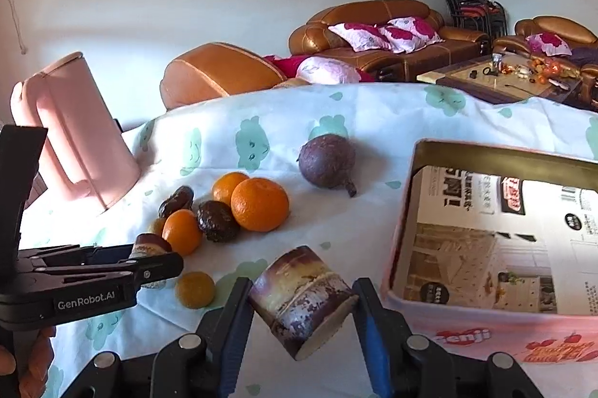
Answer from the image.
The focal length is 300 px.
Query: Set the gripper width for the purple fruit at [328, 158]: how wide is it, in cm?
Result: 4.7 cm
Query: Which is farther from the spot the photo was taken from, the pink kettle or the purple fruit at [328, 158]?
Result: the pink kettle
